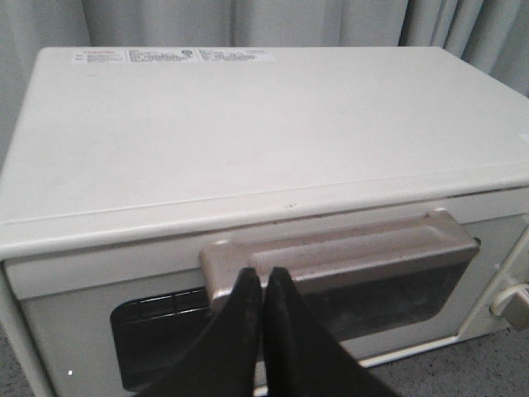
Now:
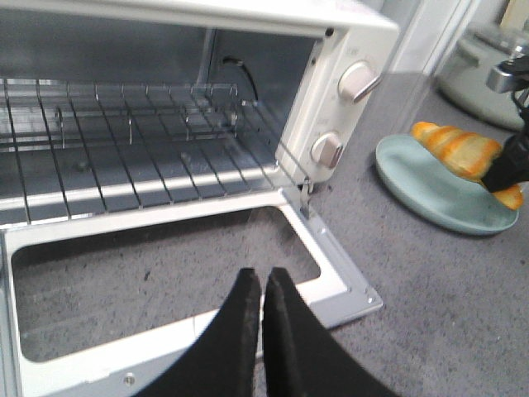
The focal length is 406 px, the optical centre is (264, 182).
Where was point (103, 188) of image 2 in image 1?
hidden
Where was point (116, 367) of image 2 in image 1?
out of view
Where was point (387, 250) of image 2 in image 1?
out of view
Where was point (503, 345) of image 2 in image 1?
out of view
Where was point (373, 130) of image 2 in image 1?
out of view
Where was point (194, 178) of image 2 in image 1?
hidden
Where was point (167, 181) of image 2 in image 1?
hidden
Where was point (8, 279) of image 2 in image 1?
out of view
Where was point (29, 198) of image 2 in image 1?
hidden
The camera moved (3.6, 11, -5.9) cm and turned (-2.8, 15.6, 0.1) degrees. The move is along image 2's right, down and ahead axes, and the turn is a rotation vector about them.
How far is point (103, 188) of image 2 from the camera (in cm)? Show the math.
Match in image 1: hidden, so can't triangulate
Depth ≈ 34.5 cm
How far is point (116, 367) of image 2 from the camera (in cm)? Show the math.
Match in image 1: out of view, so can't triangulate
Depth ≈ 24.2 cm
